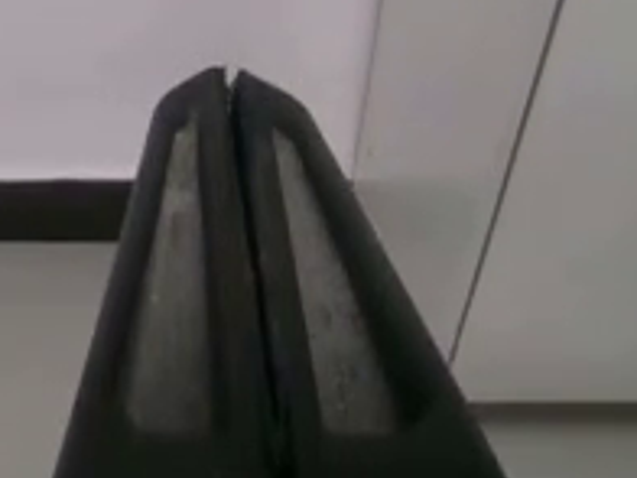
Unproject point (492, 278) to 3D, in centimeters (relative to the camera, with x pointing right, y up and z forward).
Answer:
(8.8, -1.9, 58.1)

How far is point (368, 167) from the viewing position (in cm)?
75.2

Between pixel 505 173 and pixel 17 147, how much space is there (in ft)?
1.336

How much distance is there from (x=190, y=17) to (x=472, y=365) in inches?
11.72

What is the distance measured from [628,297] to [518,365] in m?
0.075

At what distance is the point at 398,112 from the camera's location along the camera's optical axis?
2.220 ft

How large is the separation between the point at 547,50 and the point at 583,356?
239 mm

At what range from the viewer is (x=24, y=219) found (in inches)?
32.09

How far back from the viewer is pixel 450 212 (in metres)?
0.579

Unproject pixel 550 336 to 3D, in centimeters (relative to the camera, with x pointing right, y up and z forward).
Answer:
(12.6, -5.3, 62.7)

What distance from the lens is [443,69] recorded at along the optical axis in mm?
588

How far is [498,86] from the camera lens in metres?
0.499

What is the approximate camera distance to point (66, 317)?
2.627 feet

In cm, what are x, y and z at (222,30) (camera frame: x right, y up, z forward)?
(-6.9, 14.6, 73.2)

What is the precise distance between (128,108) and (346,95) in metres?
0.162

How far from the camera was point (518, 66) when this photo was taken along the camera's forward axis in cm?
47.3

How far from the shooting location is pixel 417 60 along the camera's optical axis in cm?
63.4
